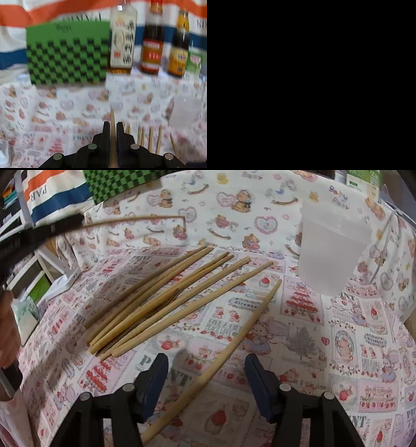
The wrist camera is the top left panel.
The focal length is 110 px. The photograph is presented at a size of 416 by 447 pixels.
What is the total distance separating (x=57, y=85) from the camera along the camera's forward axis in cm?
25.1

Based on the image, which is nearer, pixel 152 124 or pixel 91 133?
pixel 91 133

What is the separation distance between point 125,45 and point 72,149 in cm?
28.6

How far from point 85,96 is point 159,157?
9.16 inches

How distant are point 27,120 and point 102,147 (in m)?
0.304

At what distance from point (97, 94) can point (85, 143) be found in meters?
0.130

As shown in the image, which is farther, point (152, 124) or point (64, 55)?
point (152, 124)

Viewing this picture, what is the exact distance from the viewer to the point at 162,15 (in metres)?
0.253

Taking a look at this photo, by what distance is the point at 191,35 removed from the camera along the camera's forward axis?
299 millimetres

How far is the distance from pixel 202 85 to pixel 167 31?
0.858 ft

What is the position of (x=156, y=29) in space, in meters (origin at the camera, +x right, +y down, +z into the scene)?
(0.144, -0.159, 0.263)

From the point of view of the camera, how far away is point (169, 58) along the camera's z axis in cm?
32.7

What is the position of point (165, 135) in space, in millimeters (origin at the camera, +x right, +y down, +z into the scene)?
(183, 150, 265)

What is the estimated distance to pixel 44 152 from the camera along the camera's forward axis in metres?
0.204

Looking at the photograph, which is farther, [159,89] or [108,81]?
[159,89]

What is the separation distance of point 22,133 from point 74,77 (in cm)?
26.6

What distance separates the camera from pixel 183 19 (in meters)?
0.243

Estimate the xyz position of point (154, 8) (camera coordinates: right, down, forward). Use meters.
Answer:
(0.140, -0.223, 0.241)

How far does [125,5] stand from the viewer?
0.758 feet

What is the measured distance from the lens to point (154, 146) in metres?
0.234

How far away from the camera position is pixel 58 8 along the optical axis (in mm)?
231
